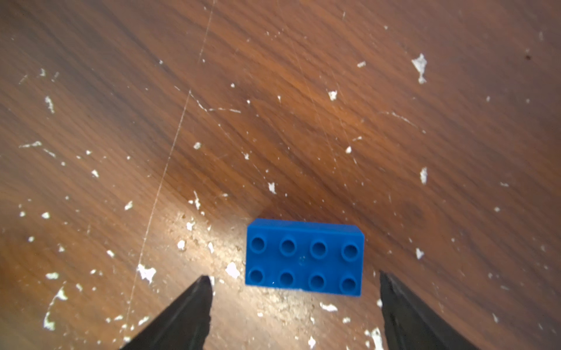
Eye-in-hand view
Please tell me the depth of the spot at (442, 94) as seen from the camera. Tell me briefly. Roughly 12 cm from the viewpoint.
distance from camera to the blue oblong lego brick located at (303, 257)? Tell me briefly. Looks like 10 cm.
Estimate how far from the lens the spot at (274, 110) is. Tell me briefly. Depth: 13 cm.
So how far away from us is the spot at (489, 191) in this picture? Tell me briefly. I'd say 12 cm.
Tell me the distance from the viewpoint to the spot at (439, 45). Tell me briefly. That's 12 cm.
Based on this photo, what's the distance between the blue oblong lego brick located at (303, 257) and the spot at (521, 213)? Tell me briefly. It's about 13 cm.
